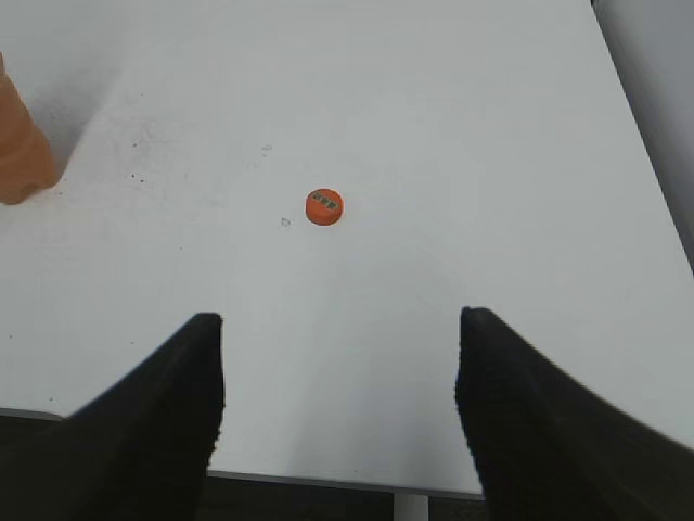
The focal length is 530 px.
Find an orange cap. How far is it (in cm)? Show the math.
Pixel: (323, 201)
Edge pixels: (306, 206), (343, 206)
Apparent size = 343 - 306 = 37 px
Actual size ~ 2.8 cm
Distance from the camera = focal length * actual size / apparent size = 530 * 2.8 / 37 = 40.1 cm
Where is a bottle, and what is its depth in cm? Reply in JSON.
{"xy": [27, 167], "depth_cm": 39.0}
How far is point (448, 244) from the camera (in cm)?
40.6
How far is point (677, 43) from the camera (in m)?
0.516
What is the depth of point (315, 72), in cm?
52.0
